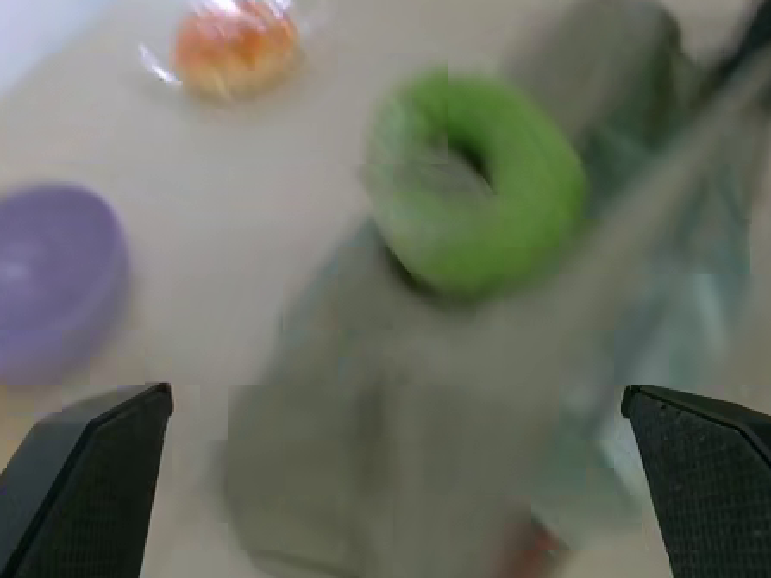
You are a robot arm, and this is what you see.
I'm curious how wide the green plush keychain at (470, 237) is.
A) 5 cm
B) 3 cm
A
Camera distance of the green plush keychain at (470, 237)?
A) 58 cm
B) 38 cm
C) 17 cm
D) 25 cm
C
